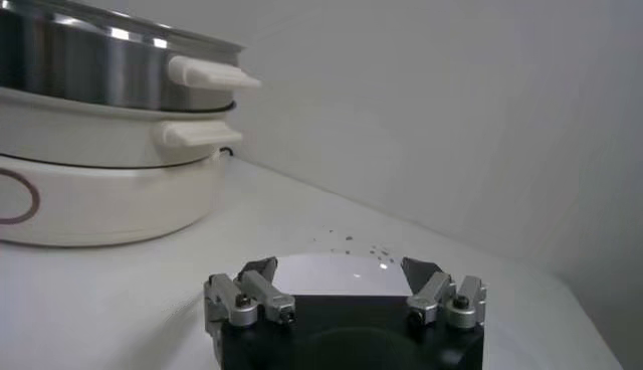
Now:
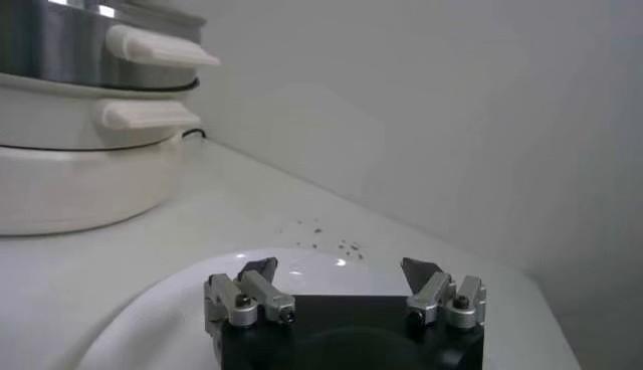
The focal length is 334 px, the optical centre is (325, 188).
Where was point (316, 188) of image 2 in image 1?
[342, 199]
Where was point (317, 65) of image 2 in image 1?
[339, 83]
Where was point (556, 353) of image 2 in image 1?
[592, 348]
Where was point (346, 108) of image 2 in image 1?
[367, 121]
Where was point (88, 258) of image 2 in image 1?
[147, 266]
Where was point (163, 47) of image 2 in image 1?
[215, 73]
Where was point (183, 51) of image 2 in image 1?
[230, 76]
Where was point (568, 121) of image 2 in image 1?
[585, 123]
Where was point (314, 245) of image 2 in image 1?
[347, 251]
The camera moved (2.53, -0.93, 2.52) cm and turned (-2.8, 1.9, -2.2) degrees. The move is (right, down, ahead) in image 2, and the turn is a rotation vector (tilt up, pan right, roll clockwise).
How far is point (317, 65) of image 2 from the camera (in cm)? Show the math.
Match in image 1: (339, 83)
Lens distortion: small
With the camera's turn undone = (339, 83) rotated by (2.8, -1.9, 2.2) degrees = (332, 65)
Disparity in x = 332 − 317 = 15 px
Pixels from centre = 332 − 325 = 7 px
Depth = (focal length × move right − pixels from centre × move ahead) / disparity = (334 × 2.53 − 7 × 2.52) / 15 = (845.02 − 17.64) / 15 = 827.38 / 15 = 55.2 cm
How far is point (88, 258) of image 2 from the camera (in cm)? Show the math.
Match in image 1: (147, 266)
Lens distortion: small
With the camera's turn undone = (147, 266) rotated by (2.8, -1.9, 2.2) degrees = (132, 243)
Disparity in x = 132 − 88 = 44 px
Pixels from centre = 132 − 325 = -193 px
Depth = (focal length × move right − pixels from centre × move ahead) / disparity = (334 × 2.53 − (-193) × 2.52) / 44 = (845.02 − (-486.36)) / 44 = 1331.38 / 44 = 30.3 cm
